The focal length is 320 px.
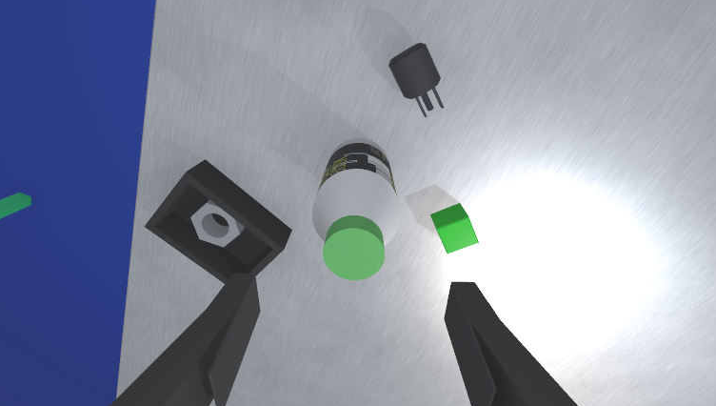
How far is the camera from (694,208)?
278 mm

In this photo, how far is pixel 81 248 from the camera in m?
1.41

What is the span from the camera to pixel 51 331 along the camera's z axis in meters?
1.64

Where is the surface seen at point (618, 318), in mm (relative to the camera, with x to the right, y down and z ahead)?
(257, 115, 331)

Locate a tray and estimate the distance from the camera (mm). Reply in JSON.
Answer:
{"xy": [232, 205], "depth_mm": 253}

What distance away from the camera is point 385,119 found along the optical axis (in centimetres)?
25.0

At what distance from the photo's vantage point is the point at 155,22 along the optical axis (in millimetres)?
222

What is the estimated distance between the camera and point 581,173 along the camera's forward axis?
0.876ft

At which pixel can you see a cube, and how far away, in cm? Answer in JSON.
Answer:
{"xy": [454, 228], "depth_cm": 26.0}

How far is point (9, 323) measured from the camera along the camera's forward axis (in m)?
1.63

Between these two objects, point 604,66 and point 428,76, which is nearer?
point 428,76

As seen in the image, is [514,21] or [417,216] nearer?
[514,21]

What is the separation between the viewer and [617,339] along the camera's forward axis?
343mm

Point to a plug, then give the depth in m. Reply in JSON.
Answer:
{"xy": [416, 74], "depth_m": 0.205}

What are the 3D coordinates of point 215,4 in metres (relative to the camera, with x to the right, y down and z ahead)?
(-0.102, -0.142, 0.217)

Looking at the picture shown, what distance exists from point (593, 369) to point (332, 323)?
288 mm

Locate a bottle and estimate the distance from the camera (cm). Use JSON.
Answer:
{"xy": [356, 209], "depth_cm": 16.3}

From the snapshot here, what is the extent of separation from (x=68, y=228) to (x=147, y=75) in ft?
2.78

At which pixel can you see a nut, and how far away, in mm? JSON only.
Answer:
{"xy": [214, 229], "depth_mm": 282}

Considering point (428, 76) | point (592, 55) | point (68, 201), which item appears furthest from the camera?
point (68, 201)

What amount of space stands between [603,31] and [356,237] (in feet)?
0.75

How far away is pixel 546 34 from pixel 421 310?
26.1cm
